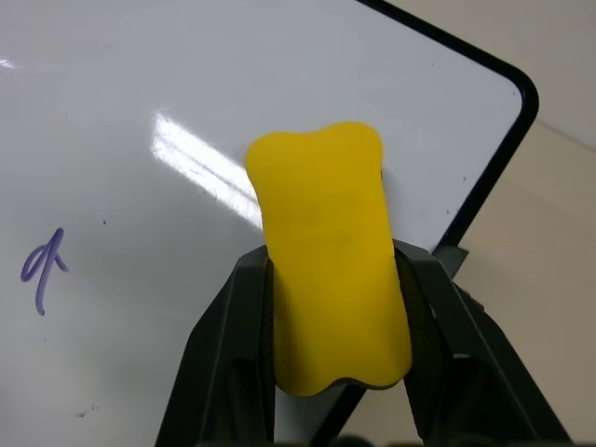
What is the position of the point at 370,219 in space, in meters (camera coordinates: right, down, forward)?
(0.019, -0.001, 0.091)

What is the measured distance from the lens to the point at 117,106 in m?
0.129

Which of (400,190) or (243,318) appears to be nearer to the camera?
(243,318)

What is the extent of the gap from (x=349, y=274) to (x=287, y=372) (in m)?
0.026

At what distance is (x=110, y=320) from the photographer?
11.2 centimetres

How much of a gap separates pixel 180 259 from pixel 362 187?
61 millimetres

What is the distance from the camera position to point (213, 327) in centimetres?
6.7

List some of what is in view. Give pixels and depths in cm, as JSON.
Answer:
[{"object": "eraser", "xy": [326, 252], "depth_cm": 8.8}, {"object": "drawing", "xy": [41, 265], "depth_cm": 11.8}]

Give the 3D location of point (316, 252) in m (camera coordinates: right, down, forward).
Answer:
(0.006, 0.007, 0.088)

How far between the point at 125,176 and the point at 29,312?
53 mm

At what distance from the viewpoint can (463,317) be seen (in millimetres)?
67

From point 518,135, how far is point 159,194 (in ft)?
0.383

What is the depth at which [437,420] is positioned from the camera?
6.9 cm

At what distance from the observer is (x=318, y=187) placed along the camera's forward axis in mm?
95

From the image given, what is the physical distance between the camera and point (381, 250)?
0.288 ft

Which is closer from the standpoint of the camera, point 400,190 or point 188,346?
point 188,346

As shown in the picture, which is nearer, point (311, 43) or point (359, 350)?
point (359, 350)

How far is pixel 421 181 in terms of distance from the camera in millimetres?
111
